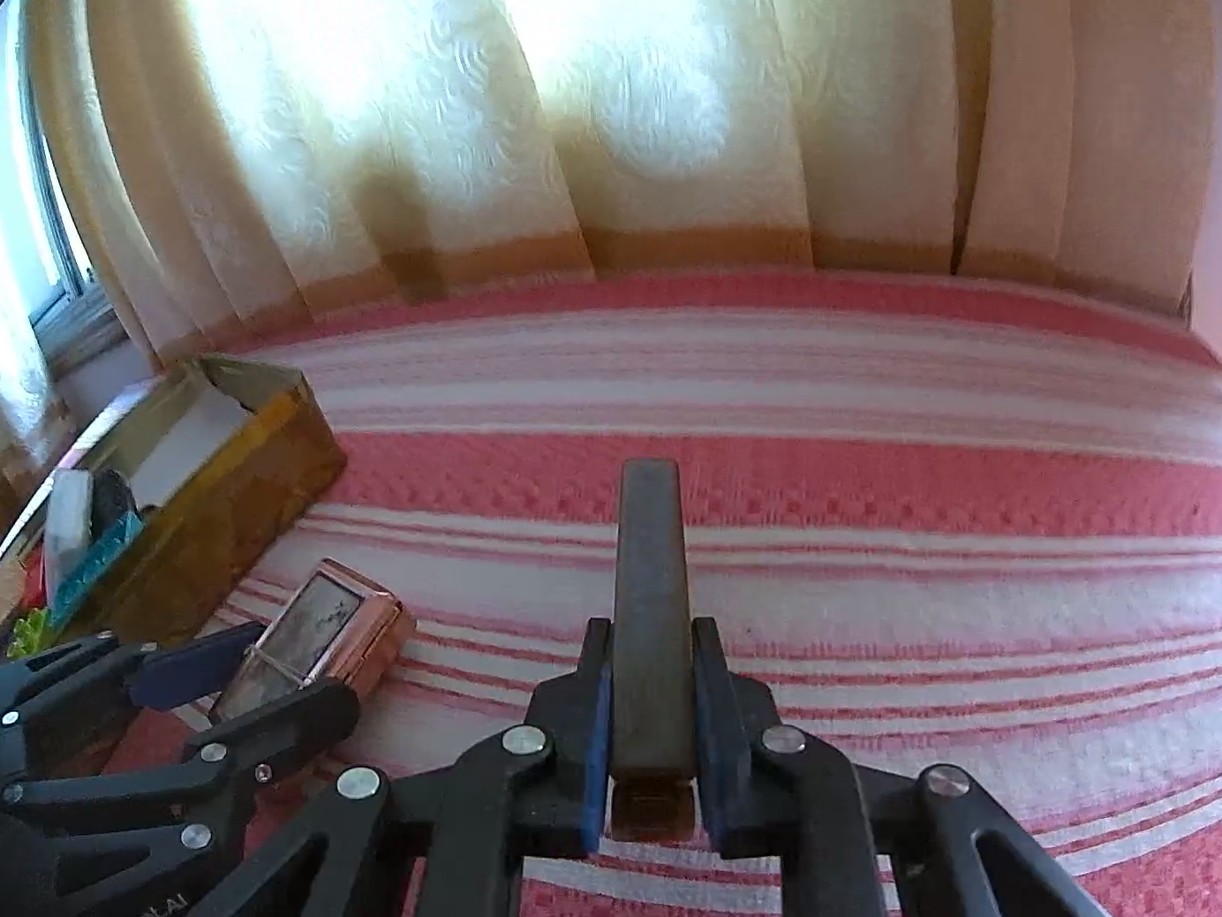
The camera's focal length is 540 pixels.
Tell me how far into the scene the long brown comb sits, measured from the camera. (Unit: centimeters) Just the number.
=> 10.9
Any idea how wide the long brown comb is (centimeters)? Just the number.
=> 1.6
